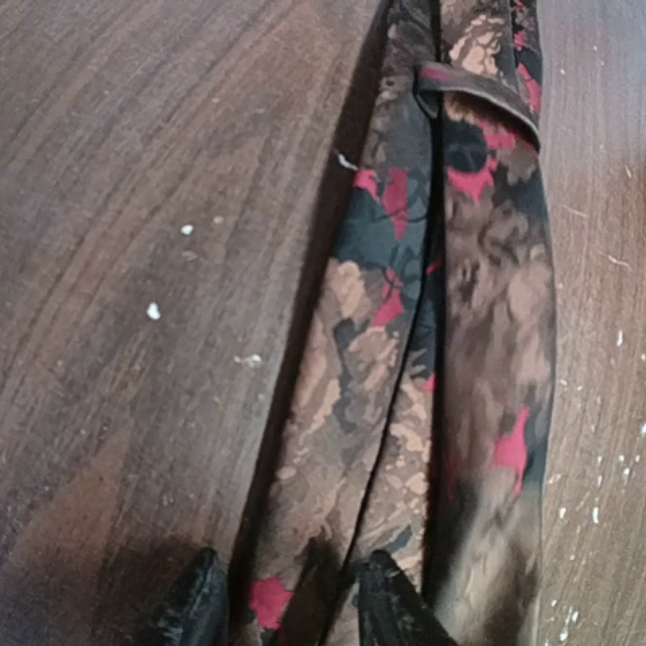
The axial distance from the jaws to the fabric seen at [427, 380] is 3 cm.
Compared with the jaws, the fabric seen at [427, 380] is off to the right.
